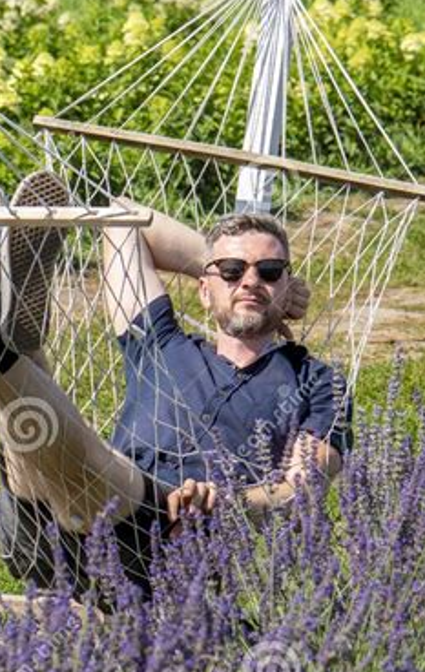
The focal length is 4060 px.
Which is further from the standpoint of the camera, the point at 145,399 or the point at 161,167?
the point at 161,167

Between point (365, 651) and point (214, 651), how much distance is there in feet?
0.88

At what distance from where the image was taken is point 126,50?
46.1ft

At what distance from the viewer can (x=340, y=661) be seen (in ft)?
16.0

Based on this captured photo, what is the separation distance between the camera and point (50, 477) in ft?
18.6

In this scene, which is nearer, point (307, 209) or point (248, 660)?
point (248, 660)

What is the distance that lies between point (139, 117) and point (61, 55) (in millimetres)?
1463

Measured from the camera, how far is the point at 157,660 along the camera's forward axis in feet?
14.3

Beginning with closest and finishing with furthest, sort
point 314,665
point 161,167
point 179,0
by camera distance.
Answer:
1. point 314,665
2. point 161,167
3. point 179,0

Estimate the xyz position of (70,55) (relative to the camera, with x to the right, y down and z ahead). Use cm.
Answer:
(-48, -95, 1376)

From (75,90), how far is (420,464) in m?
7.91

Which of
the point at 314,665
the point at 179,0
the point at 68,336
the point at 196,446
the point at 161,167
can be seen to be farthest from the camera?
the point at 179,0

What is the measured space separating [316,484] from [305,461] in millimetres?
166

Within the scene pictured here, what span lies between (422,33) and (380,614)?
10923 millimetres

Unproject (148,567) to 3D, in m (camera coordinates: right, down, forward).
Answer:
(-0.09, 0.34, 6.00)

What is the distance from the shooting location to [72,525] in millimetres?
5827

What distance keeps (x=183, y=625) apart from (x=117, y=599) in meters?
0.16

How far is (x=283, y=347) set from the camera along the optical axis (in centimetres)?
672

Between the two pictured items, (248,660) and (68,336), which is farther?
(68,336)

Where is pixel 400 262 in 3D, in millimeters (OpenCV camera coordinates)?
(562, -221, 12166)

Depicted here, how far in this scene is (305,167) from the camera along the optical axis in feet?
22.5

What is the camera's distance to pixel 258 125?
7.99 meters

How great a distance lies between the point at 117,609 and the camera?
4887 millimetres
